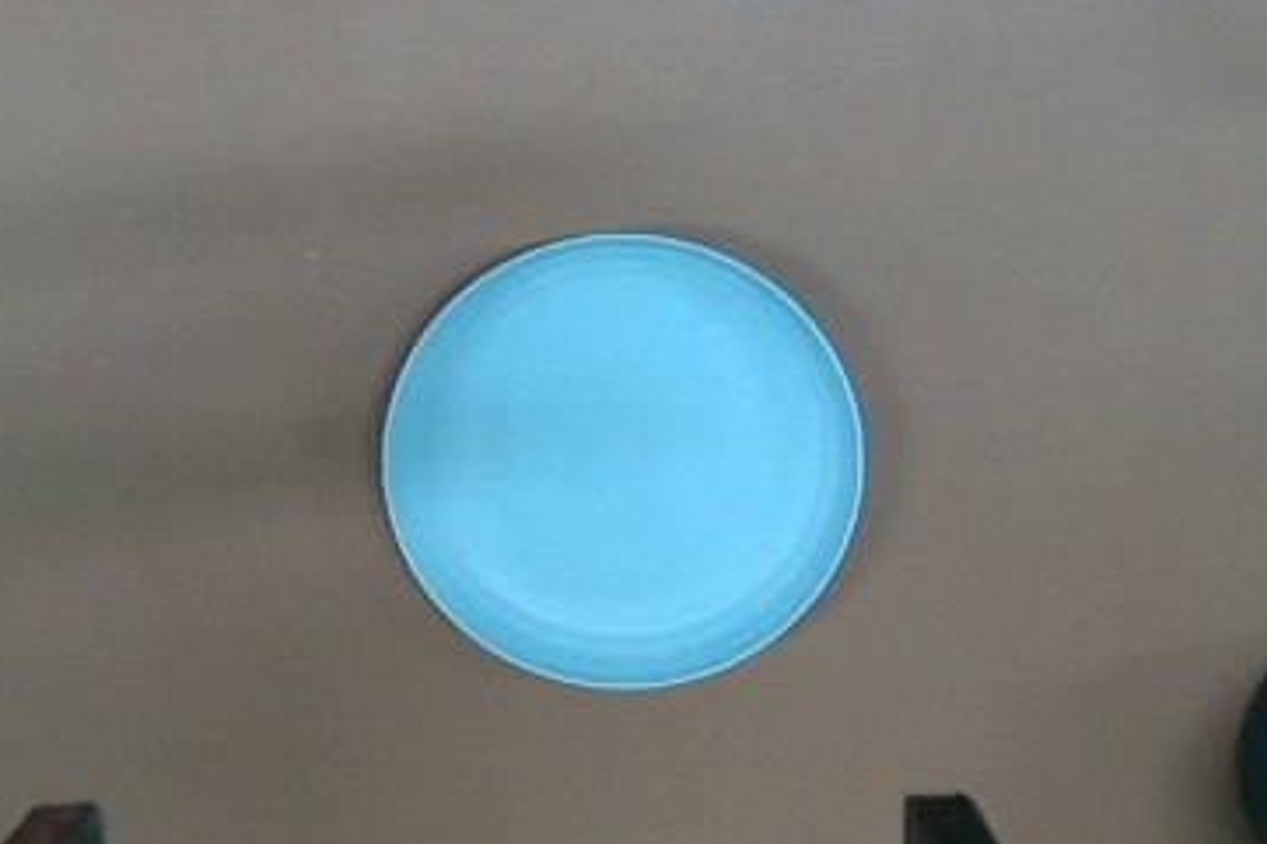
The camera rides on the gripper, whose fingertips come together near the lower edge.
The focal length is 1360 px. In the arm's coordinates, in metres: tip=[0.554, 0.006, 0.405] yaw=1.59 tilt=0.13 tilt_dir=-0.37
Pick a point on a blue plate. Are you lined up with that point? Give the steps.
Blue plate: pixel (628, 432)
Going straight down, the gripper lands at: (611, 238)
Offset right in the image: about 0.005 m
Offset up in the image: about -0.085 m
Image right, in the arm's axes = (cos(yaw), sin(yaw)) = (cos(1.59), sin(1.59)) = (-0.019, 1.000)
Image up, in the arm's axes = (-sin(yaw), cos(yaw)) = (-1.000, -0.019)
Move = offset right * image right + offset up * image up = 0.005 * (-0.019, 1.000) + (-0.085) * (-1.000, -0.019) = (0.085, 0.007) m
Target = tip + move = (0.554, 0.006) + (0.085, 0.007) = (0.639, 0.013) m
Distance to move = sqrt(0.085^2 + 0.007^2) = 0.085 m
Lined up (within 0.02 m)? 0.085 >= 0.02, so no
